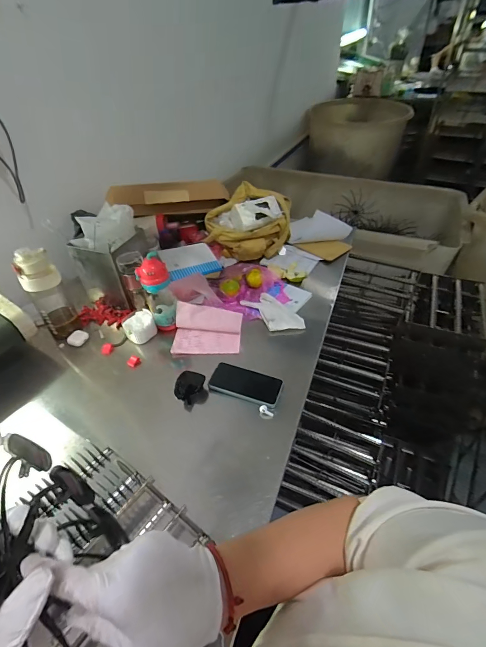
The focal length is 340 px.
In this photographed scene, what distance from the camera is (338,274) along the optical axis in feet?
3.69

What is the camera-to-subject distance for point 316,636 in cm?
25.3

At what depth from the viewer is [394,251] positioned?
147.5 cm

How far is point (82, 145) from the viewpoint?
1109 millimetres

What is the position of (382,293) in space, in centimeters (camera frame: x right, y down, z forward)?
(51.9, -11.0, 124.6)

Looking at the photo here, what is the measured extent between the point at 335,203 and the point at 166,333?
133.0 cm

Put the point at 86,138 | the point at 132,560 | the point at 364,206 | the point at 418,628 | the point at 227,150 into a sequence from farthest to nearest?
the point at 227,150, the point at 364,206, the point at 86,138, the point at 132,560, the point at 418,628

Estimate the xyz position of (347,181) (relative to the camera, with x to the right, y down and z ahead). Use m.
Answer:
(0.560, -0.764, 1.799)

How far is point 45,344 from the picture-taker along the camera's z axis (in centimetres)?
90.1

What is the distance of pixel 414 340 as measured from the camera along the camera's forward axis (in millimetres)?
1159

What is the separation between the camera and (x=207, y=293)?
970 mm

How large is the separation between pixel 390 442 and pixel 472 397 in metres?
0.35

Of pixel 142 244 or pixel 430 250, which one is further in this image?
pixel 430 250

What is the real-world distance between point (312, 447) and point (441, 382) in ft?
1.79

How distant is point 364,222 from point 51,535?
6.431ft

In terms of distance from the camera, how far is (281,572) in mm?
314

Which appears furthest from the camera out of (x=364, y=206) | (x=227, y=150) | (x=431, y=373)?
(x=227, y=150)

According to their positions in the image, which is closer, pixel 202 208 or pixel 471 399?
pixel 202 208

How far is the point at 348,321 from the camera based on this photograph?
1.23m

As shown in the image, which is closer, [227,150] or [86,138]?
[86,138]

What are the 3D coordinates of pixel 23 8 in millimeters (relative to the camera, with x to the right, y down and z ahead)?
(-558, -803, 853)

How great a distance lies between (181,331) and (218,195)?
1.670 ft

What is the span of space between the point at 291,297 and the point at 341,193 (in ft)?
3.53
